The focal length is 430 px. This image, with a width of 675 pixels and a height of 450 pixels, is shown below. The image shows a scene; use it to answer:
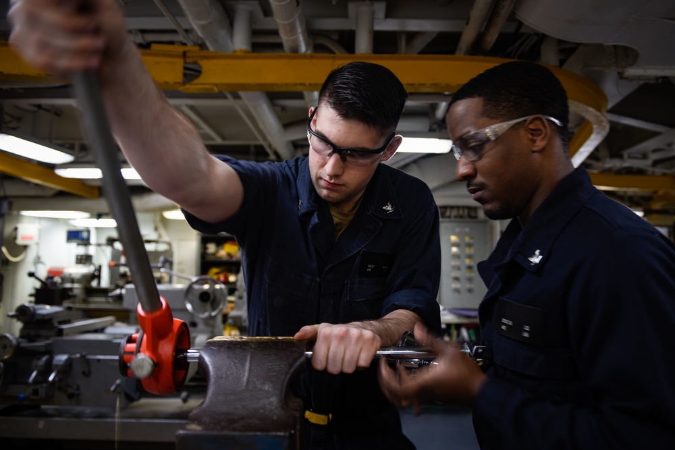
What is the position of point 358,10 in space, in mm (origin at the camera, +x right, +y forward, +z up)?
(126, 2568, 1269)

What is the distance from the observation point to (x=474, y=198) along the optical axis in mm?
1287

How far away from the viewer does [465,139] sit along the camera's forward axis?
116cm

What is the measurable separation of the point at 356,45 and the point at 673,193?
6.20 meters

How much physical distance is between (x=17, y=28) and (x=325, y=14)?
8.27ft

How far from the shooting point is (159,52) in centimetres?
253

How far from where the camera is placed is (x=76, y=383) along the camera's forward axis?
10.7 feet

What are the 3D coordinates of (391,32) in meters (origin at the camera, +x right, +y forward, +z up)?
(0.40, 3.18, 1.41)

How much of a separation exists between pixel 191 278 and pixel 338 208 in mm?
2841

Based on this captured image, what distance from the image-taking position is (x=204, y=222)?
42.8 inches

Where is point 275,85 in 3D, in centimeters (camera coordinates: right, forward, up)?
(-37, 261, 84)

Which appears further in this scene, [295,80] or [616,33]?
[295,80]

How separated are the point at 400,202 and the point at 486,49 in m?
1.74

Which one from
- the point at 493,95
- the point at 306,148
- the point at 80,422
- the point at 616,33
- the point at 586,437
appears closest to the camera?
the point at 586,437

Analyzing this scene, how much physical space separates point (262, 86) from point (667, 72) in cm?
242

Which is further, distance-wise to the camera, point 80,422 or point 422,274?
point 80,422

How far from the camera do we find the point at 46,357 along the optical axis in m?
3.24

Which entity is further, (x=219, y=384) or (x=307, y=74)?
(x=307, y=74)

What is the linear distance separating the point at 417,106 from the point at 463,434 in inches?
123

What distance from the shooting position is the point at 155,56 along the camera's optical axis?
2.53 meters

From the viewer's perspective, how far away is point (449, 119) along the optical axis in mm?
1234

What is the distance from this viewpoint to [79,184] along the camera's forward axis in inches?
249

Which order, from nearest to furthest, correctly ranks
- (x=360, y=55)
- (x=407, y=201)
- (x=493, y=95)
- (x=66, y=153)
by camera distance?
1. (x=493, y=95)
2. (x=407, y=201)
3. (x=360, y=55)
4. (x=66, y=153)
